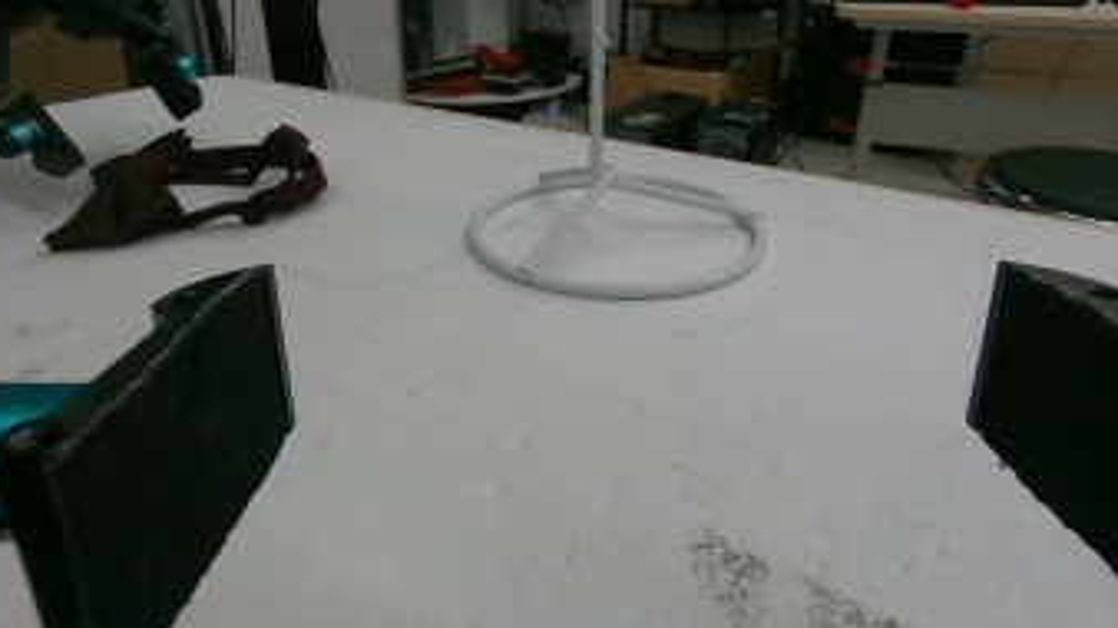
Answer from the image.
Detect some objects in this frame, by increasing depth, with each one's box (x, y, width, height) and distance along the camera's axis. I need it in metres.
1. dark brown fabric strap: [46, 126, 281, 125], 0.333 m
2. cardboard box: [605, 40, 179, 72], 2.697 m

